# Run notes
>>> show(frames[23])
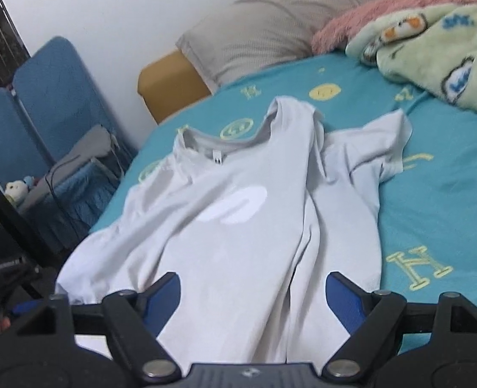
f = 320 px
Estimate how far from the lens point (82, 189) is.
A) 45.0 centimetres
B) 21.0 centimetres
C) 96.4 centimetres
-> C
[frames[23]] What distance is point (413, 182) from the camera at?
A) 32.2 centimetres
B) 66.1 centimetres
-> A
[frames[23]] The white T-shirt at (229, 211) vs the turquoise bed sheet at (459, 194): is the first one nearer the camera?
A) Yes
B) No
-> B
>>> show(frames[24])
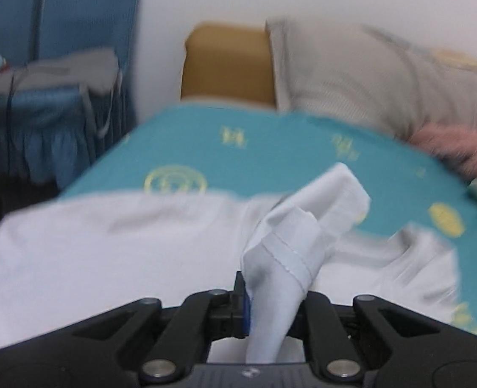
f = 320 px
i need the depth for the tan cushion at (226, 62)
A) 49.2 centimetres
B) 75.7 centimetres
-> B
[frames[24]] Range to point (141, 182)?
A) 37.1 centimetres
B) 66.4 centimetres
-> A
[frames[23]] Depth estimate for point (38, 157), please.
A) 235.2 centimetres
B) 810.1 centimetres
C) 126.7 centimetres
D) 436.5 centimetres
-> C
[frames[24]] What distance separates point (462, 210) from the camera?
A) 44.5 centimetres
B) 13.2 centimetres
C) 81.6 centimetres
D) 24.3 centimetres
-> A
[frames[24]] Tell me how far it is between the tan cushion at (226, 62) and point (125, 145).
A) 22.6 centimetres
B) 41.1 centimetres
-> B
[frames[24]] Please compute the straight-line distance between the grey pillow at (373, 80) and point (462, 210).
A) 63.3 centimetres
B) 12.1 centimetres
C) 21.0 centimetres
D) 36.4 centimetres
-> D
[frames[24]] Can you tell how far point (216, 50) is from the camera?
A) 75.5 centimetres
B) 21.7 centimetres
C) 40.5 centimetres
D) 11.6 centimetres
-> A
